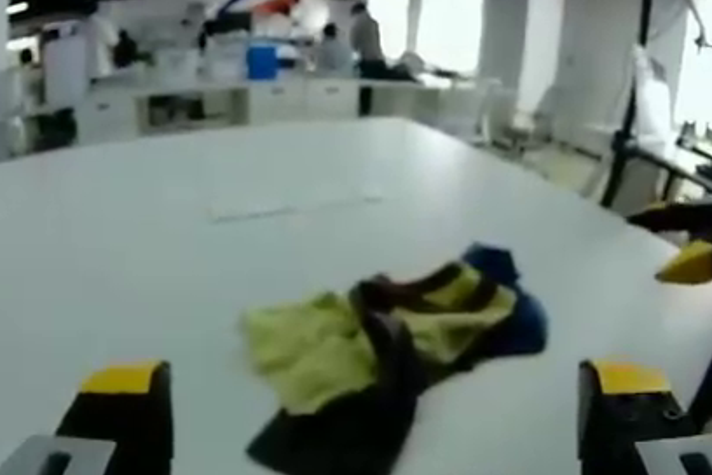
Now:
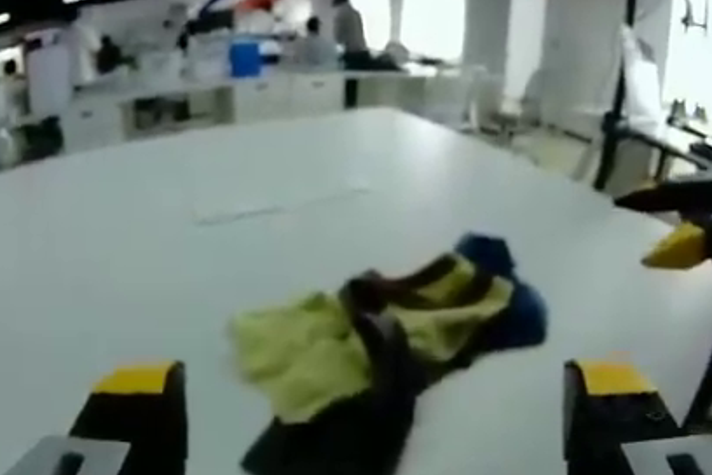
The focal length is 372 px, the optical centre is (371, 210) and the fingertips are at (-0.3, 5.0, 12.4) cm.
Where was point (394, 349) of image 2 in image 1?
[400, 348]
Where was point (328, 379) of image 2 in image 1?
[336, 374]
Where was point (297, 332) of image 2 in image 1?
[308, 329]
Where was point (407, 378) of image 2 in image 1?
[410, 378]
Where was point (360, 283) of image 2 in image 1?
[369, 286]
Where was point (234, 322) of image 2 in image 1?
[246, 317]
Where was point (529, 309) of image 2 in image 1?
[531, 319]
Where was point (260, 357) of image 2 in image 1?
[271, 350]
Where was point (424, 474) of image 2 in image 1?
[424, 469]
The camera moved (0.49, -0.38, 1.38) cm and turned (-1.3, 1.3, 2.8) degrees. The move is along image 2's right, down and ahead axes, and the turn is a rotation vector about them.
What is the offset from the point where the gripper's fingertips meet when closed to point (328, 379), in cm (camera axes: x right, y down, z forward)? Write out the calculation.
Match in image 1: (336, 374)
Lens distortion: too large to triangulate
Depth by eye ≈ 25.6 cm
Right of the camera ≈ -3.2 cm
Down from the camera ≈ 12.6 cm
Offset = (right, down, depth) - fingertips = (-3.2, 12.6, 25.6) - (-0.3, 5.0, 12.4) = (-2.9, 7.6, 13.2) cm
Would closing now pinch that exact spot? no
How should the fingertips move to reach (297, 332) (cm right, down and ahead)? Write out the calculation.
Match in image 1: (308, 329)
Lens distortion: small
With the camera's turn undone = (308, 329) rotated by (1.3, -1.3, -2.8) degrees = (305, 323)
Parallax in y = 323 - 332 = -9 px, too small to triangulate
Depth by eye ≈ 31.3 cm
Right of the camera ≈ -6.6 cm
Down from the camera ≈ 10.8 cm
Offset = (right, down, depth) - fingertips = (-6.6, 10.8, 31.3) - (-0.3, 5.0, 12.4) = (-6.3, 5.8, 18.9) cm
Would closing now pinch that exact spot? no
